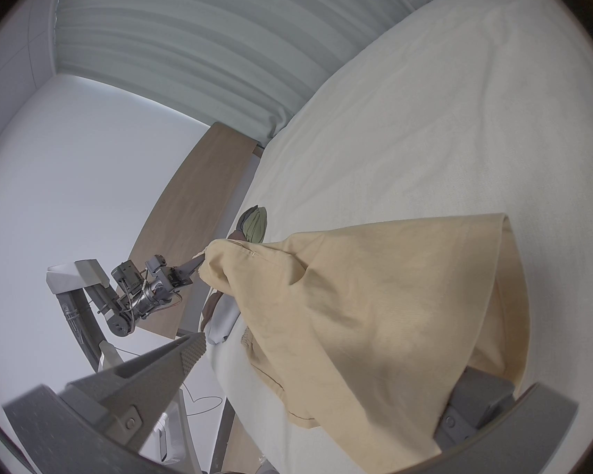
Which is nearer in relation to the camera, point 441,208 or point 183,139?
point 441,208

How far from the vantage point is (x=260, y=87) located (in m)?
0.966

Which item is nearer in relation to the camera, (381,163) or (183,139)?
(381,163)

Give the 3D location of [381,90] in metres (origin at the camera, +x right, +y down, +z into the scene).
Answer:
(0.197, -0.337, 0.326)

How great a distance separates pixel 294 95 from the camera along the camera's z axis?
1017 millimetres

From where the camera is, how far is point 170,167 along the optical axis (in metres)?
1.040

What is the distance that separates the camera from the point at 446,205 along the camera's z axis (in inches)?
5.65

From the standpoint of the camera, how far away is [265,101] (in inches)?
42.16

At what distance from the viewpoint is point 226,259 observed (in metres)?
0.261

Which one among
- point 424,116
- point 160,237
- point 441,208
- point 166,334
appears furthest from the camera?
point 160,237

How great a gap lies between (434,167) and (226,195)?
3.829 feet

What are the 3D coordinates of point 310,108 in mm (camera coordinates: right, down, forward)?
(76, -670, 829)

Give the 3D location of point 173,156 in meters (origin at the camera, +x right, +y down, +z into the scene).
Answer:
(-0.870, -0.584, 1.063)

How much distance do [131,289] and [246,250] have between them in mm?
290

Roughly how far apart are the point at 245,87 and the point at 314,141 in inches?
36.54

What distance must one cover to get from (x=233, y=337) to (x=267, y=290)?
307 mm

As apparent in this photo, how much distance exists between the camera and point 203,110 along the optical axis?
1089 mm

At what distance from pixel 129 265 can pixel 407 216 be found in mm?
517

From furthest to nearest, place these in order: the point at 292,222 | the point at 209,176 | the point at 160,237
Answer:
the point at 209,176
the point at 160,237
the point at 292,222

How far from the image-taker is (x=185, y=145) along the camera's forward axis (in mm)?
1127

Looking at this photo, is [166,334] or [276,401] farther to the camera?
[166,334]

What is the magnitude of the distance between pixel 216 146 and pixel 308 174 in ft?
3.523

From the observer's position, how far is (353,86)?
481 mm
